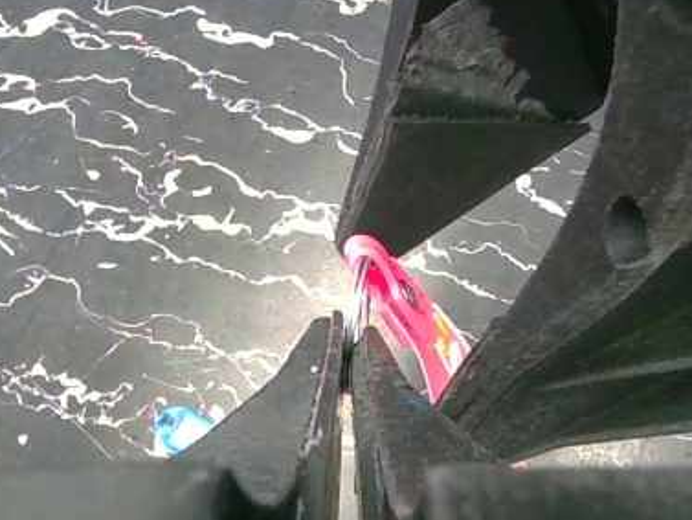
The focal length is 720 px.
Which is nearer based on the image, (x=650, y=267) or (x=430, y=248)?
(x=650, y=267)

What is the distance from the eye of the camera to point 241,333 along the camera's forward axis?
15.67 inches

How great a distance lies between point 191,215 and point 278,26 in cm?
14.0

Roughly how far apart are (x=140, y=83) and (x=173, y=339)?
0.549 feet

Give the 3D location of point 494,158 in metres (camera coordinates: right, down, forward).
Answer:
(0.036, -0.025, 0.176)

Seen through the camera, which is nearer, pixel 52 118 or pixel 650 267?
pixel 650 267

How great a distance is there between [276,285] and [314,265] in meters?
0.024

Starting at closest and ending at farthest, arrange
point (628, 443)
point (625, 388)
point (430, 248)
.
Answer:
point (625, 388) → point (628, 443) → point (430, 248)

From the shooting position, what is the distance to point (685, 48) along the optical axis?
2.82 inches

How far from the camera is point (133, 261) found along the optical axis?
41.4 centimetres

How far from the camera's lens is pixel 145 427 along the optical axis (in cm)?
38.3

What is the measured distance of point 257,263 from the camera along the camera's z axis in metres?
0.411

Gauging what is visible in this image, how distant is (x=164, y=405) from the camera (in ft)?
1.269

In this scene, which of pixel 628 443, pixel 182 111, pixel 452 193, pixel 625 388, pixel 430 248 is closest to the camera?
pixel 625 388

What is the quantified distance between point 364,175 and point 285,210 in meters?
0.254

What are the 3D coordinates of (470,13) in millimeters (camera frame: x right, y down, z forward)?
(26, -50, 146)

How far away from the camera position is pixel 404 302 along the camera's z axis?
14.7 cm

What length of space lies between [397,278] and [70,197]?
33.3 centimetres

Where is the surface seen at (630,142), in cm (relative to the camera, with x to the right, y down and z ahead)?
(3.5, -1.4, 8.8)

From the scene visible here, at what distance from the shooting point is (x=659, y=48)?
76 millimetres

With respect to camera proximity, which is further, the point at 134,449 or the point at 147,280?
the point at 147,280

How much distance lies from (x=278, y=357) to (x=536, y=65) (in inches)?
10.44

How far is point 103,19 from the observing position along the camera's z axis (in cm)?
47.0
